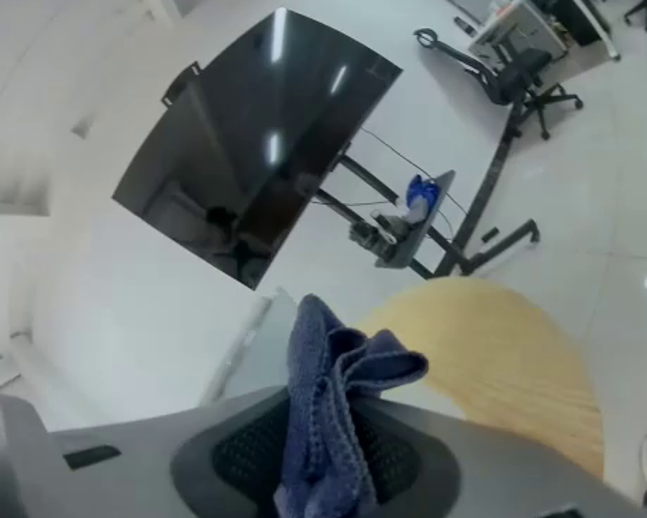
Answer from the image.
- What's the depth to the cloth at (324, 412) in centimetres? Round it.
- The image puts the cloth at (324, 412) at a depth of 8 cm.
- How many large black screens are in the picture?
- There is one large black screen.
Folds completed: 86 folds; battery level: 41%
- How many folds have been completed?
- 86 folds have been completed.
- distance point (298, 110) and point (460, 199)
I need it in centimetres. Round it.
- The distance from point (298, 110) to point (460, 199) is 116 cm.
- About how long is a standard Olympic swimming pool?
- An Olympic swimming pool is 50 metres long.
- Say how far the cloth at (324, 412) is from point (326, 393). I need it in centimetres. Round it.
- The Euclidean distance from the cloth at (324, 412) to point (326, 393) measures 1 cm.
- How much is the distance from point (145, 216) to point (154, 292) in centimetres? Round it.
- Going straight from point (145, 216) to point (154, 292) covers 68 cm.
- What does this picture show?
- A gripper holds a bunched-up blue cloth in a bright white room with a large screen on a wheeled stand, a round wooden surface and a black office chair.
